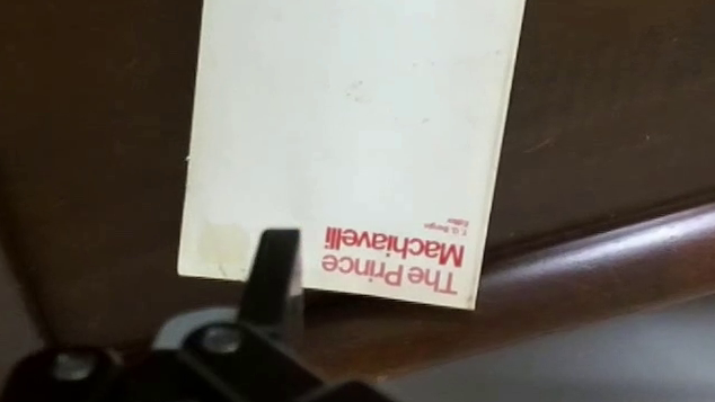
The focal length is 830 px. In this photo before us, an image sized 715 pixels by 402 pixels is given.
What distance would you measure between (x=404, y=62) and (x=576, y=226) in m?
0.115

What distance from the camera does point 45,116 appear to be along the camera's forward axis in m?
0.338

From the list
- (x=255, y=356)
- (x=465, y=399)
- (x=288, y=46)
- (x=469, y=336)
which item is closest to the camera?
(x=255, y=356)

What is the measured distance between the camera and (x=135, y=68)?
0.334 metres

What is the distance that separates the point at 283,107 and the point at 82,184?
3.61 inches

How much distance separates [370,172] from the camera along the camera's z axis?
0.337m

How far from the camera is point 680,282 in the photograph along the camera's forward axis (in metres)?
0.359

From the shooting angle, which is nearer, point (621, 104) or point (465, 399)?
point (621, 104)

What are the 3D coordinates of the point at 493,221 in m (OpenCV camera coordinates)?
(0.061, 0.009, 0.372)

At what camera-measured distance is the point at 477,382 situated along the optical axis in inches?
17.44

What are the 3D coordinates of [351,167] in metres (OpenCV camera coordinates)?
(-0.003, -0.014, 0.337)

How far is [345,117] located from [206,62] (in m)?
0.060

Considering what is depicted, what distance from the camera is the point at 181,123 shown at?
13.52 inches

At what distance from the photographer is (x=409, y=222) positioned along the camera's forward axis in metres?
0.339

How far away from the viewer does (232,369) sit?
0.110 metres

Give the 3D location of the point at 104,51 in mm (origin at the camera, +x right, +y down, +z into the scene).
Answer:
(-102, -61, 331)

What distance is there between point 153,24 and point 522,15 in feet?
0.484

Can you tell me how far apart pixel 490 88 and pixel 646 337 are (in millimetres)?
193

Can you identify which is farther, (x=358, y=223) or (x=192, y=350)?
(x=358, y=223)

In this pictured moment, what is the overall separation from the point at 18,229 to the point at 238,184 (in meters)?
0.097

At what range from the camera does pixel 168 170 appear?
350 millimetres

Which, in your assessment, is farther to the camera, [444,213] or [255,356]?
[444,213]

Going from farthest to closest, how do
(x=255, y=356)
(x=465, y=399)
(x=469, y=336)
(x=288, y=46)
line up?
1. (x=465, y=399)
2. (x=469, y=336)
3. (x=288, y=46)
4. (x=255, y=356)
